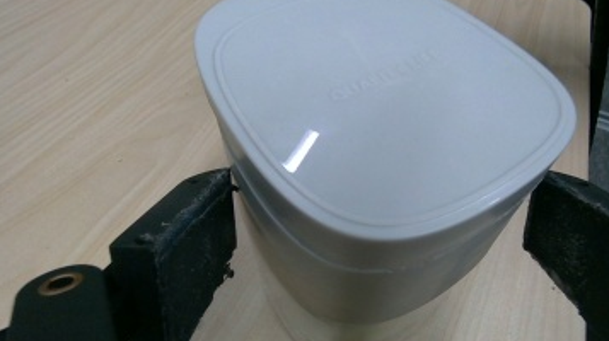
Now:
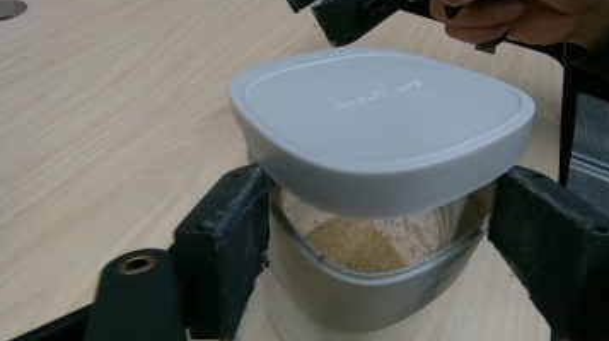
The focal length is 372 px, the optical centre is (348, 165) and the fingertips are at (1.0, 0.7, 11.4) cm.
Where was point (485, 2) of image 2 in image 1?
out of view
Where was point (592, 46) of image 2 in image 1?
out of view
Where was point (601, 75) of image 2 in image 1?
out of view
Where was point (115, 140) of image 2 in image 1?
[93, 109]
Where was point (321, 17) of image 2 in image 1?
out of view
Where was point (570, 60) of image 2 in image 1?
out of view
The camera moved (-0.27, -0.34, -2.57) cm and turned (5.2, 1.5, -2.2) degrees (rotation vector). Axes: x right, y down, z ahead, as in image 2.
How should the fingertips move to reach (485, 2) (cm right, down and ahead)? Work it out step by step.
Same point in image 1: out of view, so can't triangulate
Estimated depth: about 22.4 cm
Right of the camera = (x - centre x) * depth / focal length = (485 - 348) * 22.4 / 372 = 8.2 cm
Down from the camera = (y - centre y) * depth / focal length = (2 - 165) * 22.4 / 372 = -9.8 cm
From the fingertips = (right, down, depth) - fingertips = (8.2, -9.8, 22.4) - (1.0, 0.7, 11.4) = (7.2, -10.5, 11.0) cm
Between the fingers? no
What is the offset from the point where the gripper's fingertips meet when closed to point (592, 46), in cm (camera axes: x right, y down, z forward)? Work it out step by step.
Same point in image 1: out of view, so can't triangulate
Estimated depth: about 25.5 cm
Right of the camera: about 17.0 cm
Down from the camera: about -8.2 cm
From the fingertips = (right, down, depth) - fingertips = (17.0, -8.2, 25.5) - (1.0, 0.7, 11.4) = (16.0, -8.9, 14.1) cm
Between the fingers? no
